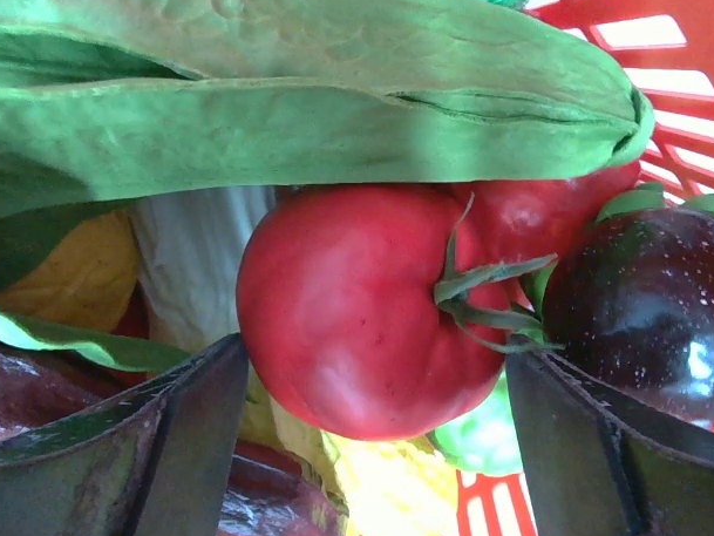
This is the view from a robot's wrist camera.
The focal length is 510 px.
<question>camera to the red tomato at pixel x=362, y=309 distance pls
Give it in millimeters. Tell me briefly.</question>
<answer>Looking through the camera, the red tomato at pixel x=362, y=309 is about 120 millimeters away.</answer>
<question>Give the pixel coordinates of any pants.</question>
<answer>I can't find the pants in this picture.</answer>
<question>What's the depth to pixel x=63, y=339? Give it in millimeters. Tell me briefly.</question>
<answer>Pixel x=63, y=339 sits 116 millimeters from the camera.</answer>
